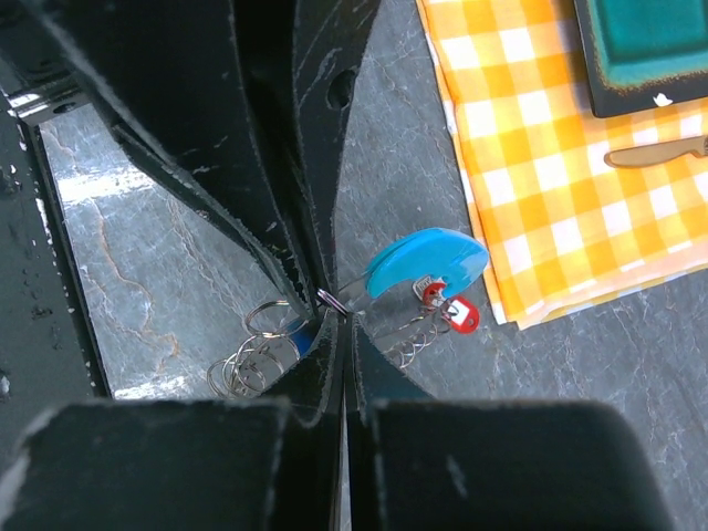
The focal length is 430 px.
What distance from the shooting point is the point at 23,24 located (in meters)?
0.06

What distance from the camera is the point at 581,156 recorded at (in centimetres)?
33.8

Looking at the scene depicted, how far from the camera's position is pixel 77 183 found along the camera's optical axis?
24.7 centimetres

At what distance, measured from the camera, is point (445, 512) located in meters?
0.03

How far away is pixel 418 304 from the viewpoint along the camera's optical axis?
303mm

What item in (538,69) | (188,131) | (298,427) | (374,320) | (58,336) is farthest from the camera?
(538,69)

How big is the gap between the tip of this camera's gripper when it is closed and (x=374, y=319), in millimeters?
146

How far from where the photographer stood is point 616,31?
1.114ft

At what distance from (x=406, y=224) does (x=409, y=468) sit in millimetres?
276

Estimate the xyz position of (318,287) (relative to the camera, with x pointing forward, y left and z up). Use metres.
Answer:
(0.134, 0.010, -0.006)

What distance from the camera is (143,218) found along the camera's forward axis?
25.6 cm

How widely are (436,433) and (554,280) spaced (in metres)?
0.33

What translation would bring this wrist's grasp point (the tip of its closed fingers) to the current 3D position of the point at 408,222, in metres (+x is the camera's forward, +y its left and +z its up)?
(0.153, -0.041, 0.051)

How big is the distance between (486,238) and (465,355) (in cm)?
8.6

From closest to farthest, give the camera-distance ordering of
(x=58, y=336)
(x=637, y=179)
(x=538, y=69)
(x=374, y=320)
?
(x=58, y=336) → (x=374, y=320) → (x=538, y=69) → (x=637, y=179)

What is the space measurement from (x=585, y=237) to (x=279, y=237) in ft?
1.01

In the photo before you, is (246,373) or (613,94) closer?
(246,373)

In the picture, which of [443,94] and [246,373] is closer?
[246,373]

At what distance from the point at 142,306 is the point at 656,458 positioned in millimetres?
418

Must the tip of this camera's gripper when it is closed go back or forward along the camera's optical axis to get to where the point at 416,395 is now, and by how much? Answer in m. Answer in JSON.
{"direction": "back", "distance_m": 0.064}

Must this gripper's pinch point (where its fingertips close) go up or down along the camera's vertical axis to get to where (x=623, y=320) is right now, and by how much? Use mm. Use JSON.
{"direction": "down", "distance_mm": 23}

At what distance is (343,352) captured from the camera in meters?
0.11

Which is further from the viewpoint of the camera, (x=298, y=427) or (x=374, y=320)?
(x=374, y=320)

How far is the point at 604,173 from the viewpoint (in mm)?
345

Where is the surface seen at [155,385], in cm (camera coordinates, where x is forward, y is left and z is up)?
(25.6, 11.7, -7.1)

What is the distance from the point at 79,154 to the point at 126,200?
1.43 inches

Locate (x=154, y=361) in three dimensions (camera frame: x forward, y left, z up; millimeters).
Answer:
(256, 118, -56)
